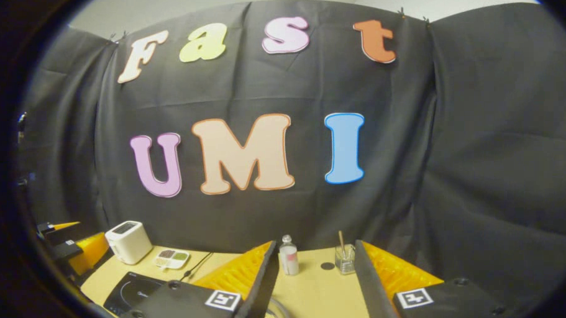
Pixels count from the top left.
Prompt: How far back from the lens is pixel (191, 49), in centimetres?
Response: 74.6

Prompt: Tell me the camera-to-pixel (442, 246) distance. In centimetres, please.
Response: 61.6

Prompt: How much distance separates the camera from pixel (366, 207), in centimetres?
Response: 83.5

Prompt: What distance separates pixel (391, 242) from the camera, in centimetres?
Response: 89.1

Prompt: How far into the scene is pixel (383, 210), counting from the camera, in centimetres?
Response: 85.7

